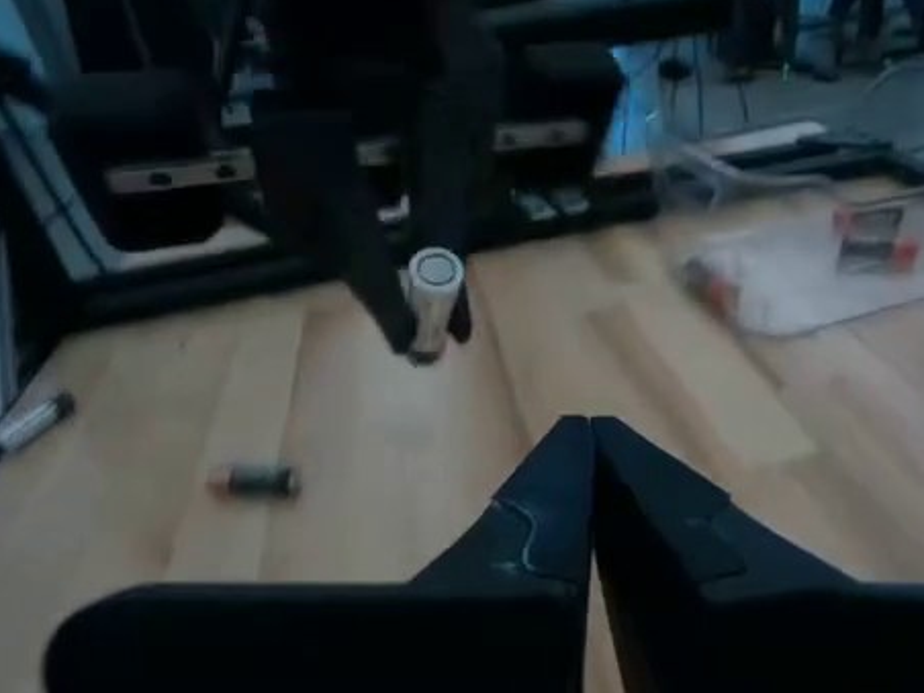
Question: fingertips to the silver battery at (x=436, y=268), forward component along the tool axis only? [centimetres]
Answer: About 8.5 centimetres, forward only.

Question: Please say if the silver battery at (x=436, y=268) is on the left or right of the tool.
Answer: Easy: left.

